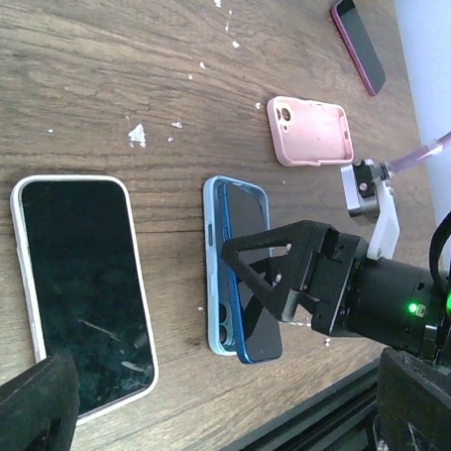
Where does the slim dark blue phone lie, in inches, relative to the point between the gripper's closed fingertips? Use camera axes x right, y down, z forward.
(1.0, 1.8, 8.6)

